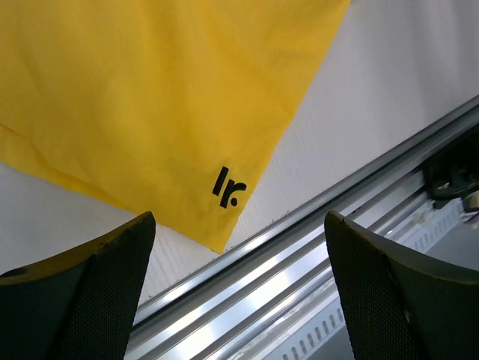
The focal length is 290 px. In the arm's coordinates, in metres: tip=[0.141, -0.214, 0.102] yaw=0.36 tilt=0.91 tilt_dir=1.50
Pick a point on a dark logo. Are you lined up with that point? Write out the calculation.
Dark logo: at (232, 187)
Going straight down, the gripper lands at: (187, 196)
Offset right in the image ≈ 0.039 m
Offset up in the image ≈ 0.005 m
Image right, in the arm's axes = (cos(yaw), sin(yaw)) = (cos(0.36), sin(0.36)) = (0.936, 0.352)
Image up, in the arm's axes = (-sin(yaw), cos(yaw)) = (-0.352, 0.936)
Move = offset right × image right + offset up × image up = 0.039 × (0.936, 0.352) + 0.005 × (-0.352, 0.936) = (0.035, 0.018) m
Goal = tip + move = (0.141, -0.214) + (0.035, 0.018) = (0.176, -0.196) m
Length of the move = √(0.035² + 0.018²) = 0.039 m
Lined up (within 0.02 m)? 0.039 ≥ 0.02, so no
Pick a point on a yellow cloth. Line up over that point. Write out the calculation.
Yellow cloth: at (130, 97)
Going straight down, the gripper lands at: (187, 196)
Offset right in the image ≈ -0.040 m
Offset up in the image ≈ 0.069 m
Image right, in the arm's axes = (cos(yaw), sin(yaw)) = (cos(0.36), sin(0.36)) = (0.936, 0.352)
Image up, in the arm's axes = (-sin(yaw), cos(yaw)) = (-0.352, 0.936)
Move = offset right × image right + offset up × image up = -0.040 × (0.936, 0.352) + 0.069 × (-0.352, 0.936) = (-0.062, 0.051) m
Goal = tip + move = (0.141, -0.214) + (-0.062, 0.051) = (0.079, -0.163) m
Length of the move = √((-0.062)² + 0.051²) = 0.080 m
Lined up to begin with (within 0.02 m)? 0.080 ≥ 0.02, so no
